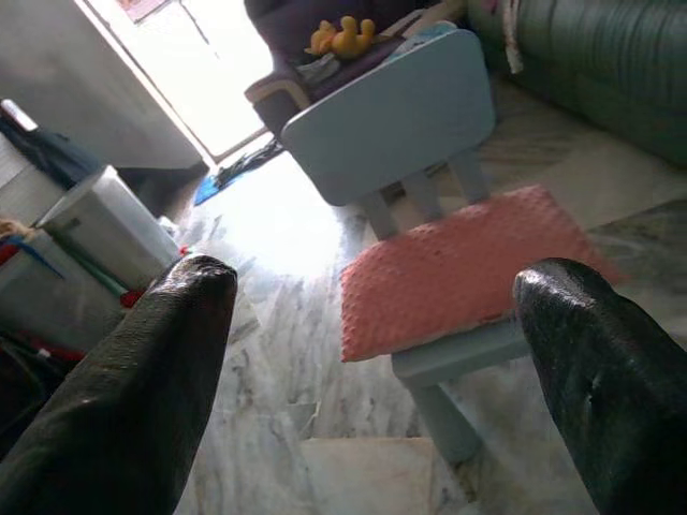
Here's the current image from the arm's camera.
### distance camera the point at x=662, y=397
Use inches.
About 2.4 in from the camera.

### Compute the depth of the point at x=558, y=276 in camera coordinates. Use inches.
Roughly 3.7 in.

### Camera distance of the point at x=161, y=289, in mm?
Roughly 76 mm from the viewpoint.

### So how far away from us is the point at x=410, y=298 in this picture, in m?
The depth is 0.704 m.

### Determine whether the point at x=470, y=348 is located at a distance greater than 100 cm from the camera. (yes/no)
No.

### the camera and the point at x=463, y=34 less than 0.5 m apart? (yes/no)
No.

